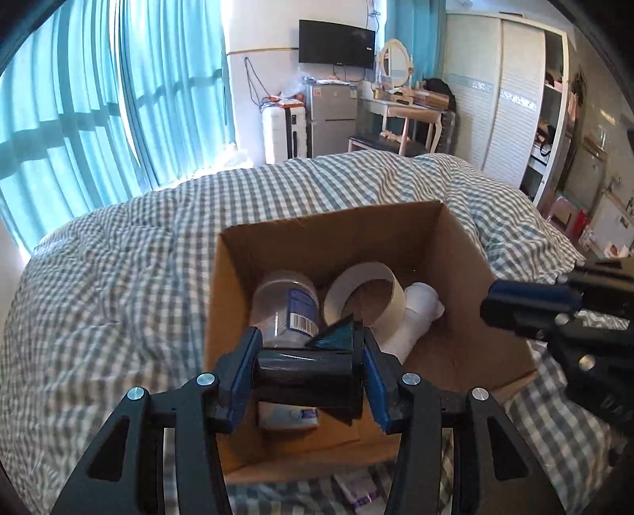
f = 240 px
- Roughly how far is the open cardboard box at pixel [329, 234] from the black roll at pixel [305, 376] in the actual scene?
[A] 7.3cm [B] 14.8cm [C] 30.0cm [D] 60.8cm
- [B]
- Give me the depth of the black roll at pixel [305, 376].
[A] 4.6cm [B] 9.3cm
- [B]
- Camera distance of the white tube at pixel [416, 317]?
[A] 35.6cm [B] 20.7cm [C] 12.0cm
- [B]
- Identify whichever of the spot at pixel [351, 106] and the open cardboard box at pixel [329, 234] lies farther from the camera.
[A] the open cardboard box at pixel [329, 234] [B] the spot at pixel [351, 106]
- [B]
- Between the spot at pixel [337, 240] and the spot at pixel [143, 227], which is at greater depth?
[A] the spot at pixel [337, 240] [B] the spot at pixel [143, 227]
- [B]
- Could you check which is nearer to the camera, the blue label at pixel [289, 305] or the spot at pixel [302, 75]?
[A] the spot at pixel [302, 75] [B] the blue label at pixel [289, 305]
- [B]
